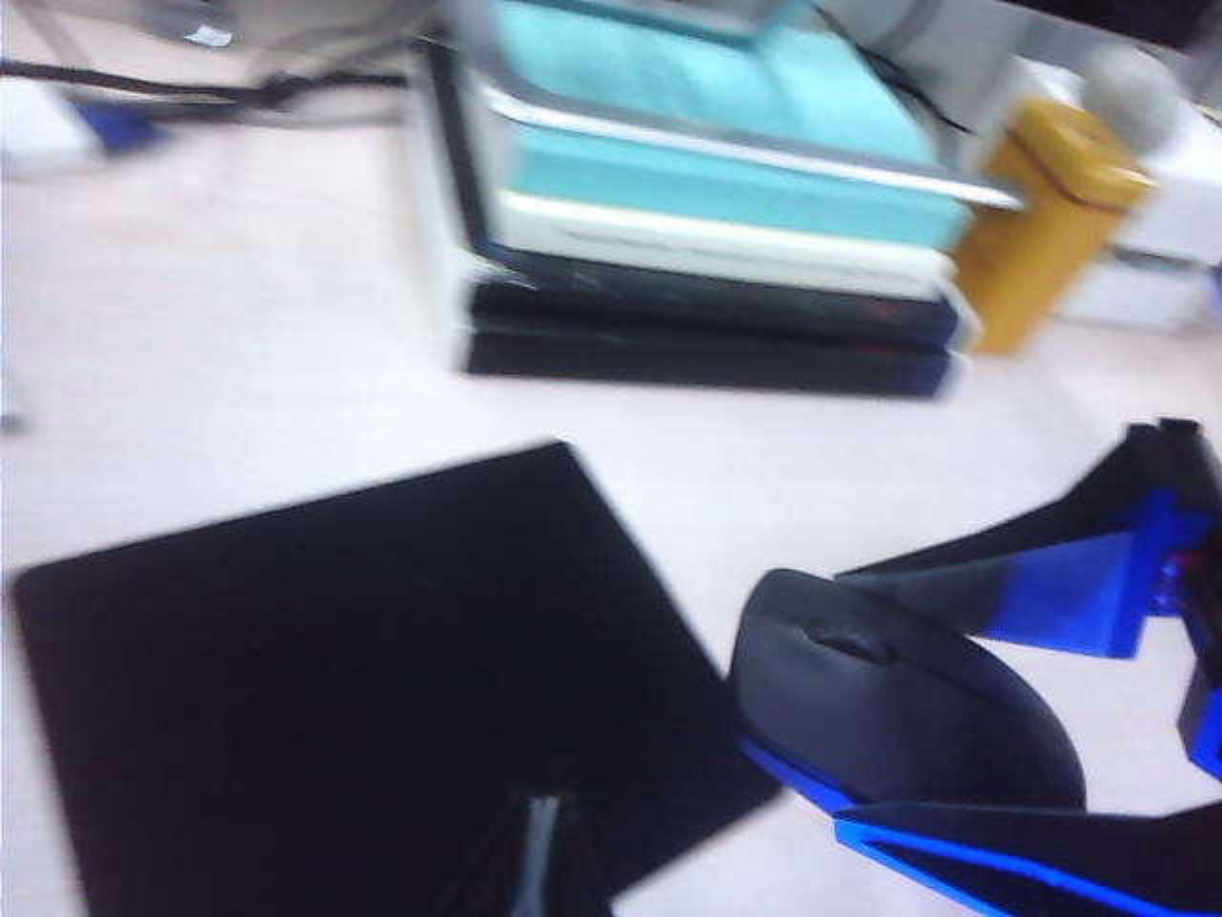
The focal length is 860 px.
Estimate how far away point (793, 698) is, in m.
0.193
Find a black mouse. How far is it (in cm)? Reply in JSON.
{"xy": [875, 702], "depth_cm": 19.2}
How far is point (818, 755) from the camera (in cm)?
18.7
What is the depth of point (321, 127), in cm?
50.0
